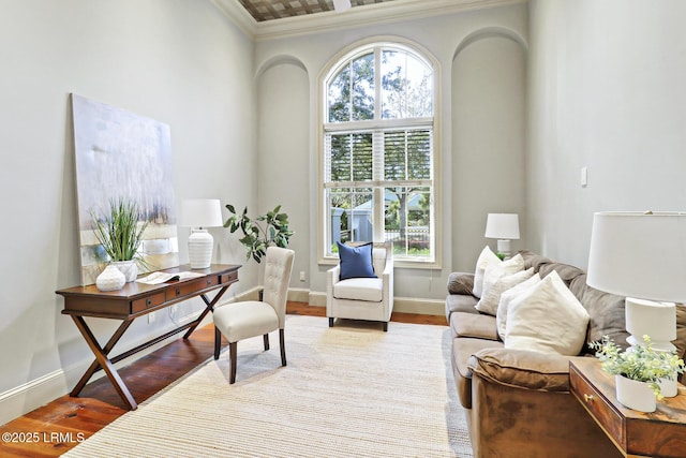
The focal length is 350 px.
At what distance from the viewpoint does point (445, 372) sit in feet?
8.98

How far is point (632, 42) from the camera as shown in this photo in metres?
1.89

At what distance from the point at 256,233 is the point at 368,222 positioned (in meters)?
1.47

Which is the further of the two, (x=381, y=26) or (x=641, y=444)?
(x=381, y=26)

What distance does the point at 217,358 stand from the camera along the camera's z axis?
2.96 metres

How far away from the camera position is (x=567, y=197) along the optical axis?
2.86 meters

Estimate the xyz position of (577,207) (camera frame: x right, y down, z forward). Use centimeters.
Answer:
(179, -16, 267)

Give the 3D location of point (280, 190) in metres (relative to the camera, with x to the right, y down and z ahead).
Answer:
(-0.89, -0.55, 4.97)

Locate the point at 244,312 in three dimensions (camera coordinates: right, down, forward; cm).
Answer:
(-77, 65, 273)

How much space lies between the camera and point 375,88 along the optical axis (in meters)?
4.61

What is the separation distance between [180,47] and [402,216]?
123 inches

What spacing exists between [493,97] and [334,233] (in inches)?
103

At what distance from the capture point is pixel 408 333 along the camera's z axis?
3.65 m

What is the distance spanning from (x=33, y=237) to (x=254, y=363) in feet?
5.79

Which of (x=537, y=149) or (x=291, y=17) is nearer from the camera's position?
(x=537, y=149)

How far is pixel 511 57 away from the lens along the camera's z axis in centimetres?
416

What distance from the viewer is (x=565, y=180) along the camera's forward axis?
9.54 feet

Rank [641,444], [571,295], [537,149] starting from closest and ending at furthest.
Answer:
1. [641,444]
2. [571,295]
3. [537,149]

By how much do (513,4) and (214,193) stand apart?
413cm

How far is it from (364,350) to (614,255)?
2398mm

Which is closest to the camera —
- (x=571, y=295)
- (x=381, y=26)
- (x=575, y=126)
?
(x=571, y=295)

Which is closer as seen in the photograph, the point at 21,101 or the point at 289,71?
the point at 21,101

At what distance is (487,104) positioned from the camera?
4.22m
